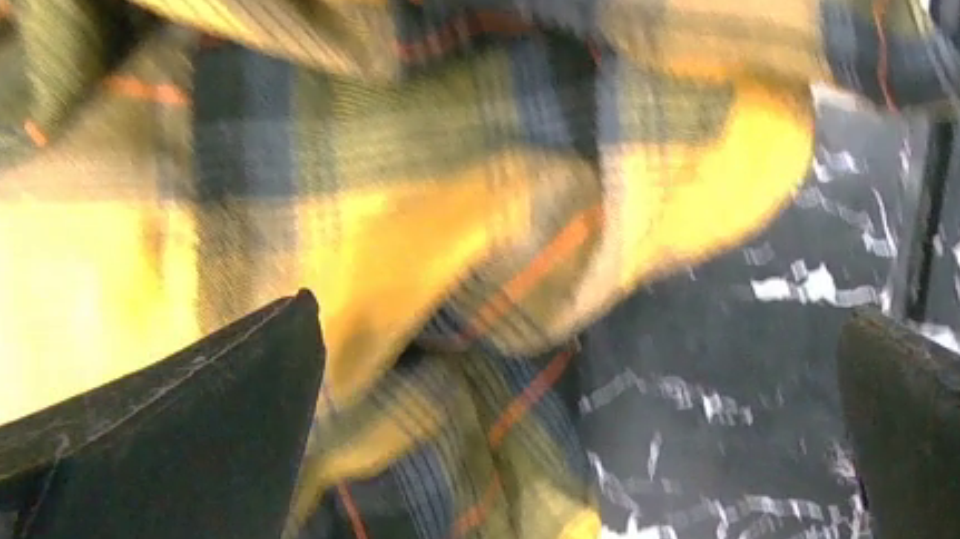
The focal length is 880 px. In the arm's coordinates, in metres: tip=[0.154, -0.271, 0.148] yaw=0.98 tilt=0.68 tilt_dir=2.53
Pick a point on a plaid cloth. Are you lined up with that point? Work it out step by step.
Plaid cloth: at (228, 54)
Where the gripper would land if it went straight down: (575, 257)
Error right in the picture ≈ -0.071 m
Error up in the picture ≈ 0.046 m
Picture right, in the arm's axes = (cos(yaw), sin(yaw)) = (cos(0.98), sin(0.98)) = (0.557, 0.830)
Picture up, in the arm's axes = (-sin(yaw), cos(yaw)) = (-0.830, 0.557)
Move = error right × picture right + error up × picture up = -0.071 × (0.557, 0.830) + 0.046 × (-0.830, 0.557) = (-0.078, -0.033) m
Target = tip + move = (0.154, -0.271) + (-0.078, -0.033) = (0.076, -0.304) m
Length of the move = √((-0.078)² + (-0.033)²) = 0.085 m
Lined up (within 0.02 m)? 0.085 ≥ 0.02, so no
